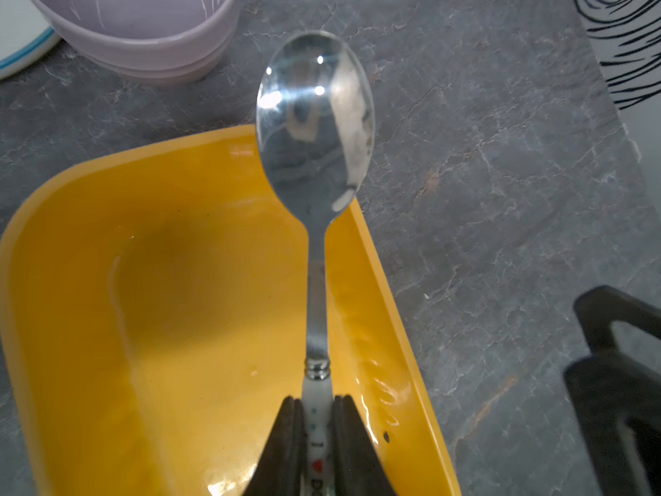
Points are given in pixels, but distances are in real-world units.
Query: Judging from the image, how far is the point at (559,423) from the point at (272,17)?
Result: That's roughly 403 millimeters.
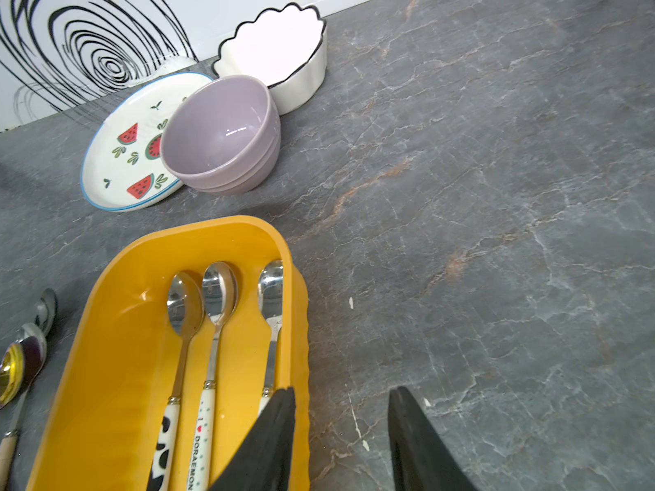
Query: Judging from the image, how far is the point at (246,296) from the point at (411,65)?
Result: That's roughly 290 millimeters.
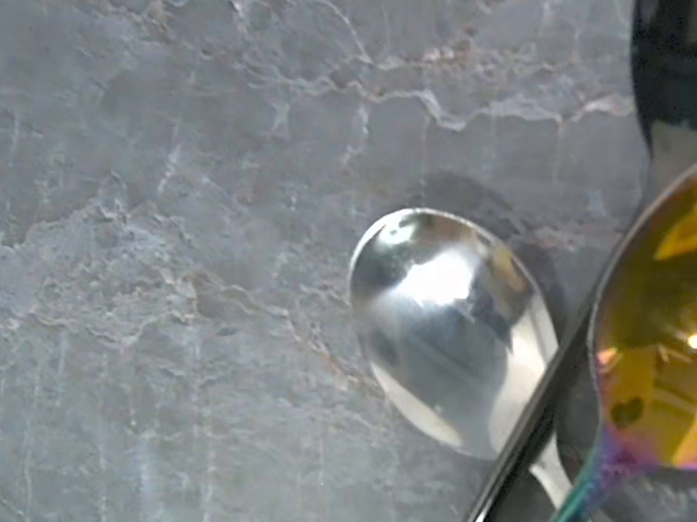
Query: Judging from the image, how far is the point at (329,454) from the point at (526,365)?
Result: That's roughly 51 millimeters.
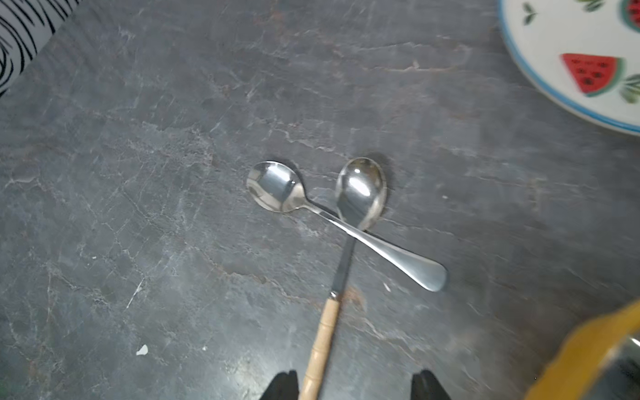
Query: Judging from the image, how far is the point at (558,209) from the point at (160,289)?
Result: That's roughly 304 millimeters.
